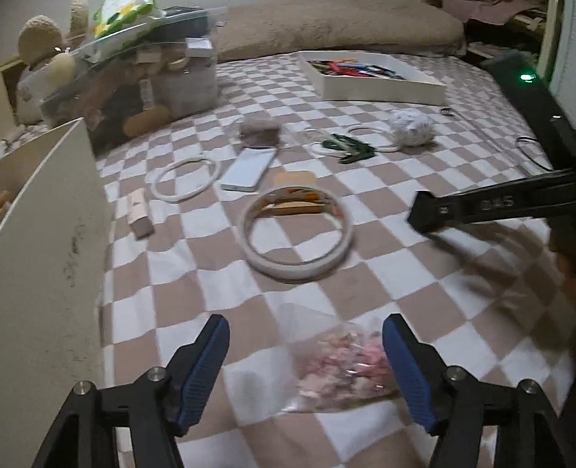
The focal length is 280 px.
Who's farther from the camera here, pixel (393,189) or pixel (406,260)?
=> pixel (393,189)
What depth does the camera see pixel (269,360) at in millimeters? Number only.
=> 144
Quick one: depth of pixel (357,105) in millimeters? Number only.
=> 447
Estimate the distance between the camera and pixel (293,346). Give it in millimeters. Number only.
=> 150
Has pixel (414,293) got more than 70 millimetres of space between it and the camera?
=> Yes
Estimate depth: pixel (527,265). Give it in millimeters. Number only.
=> 176
